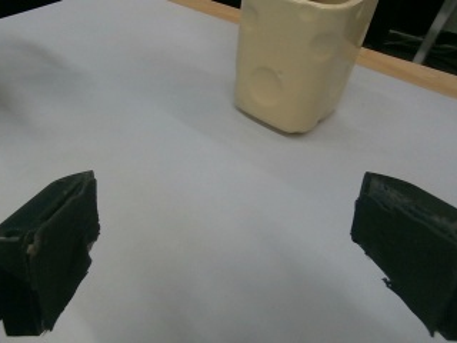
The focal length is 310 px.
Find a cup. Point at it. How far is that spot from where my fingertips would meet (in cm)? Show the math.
Where the fingertips would meet: at (218, 195), depth ≈ 11.2 cm
Cup: at (300, 60), depth ≈ 21.9 cm
Forward = object depth − fingertip depth = 21.9 − 11.2 = 10.7 cm
Right of the fingertips ≈ 6.7 cm
Down from the fingertips ≈ -8.7 cm
Distance = √(forward² + right² + down²) = √(10.7² + 6.7² + (-8.7)²) = 15.3 cm
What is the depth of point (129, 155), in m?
0.259
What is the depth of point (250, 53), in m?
0.246
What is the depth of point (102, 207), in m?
0.222
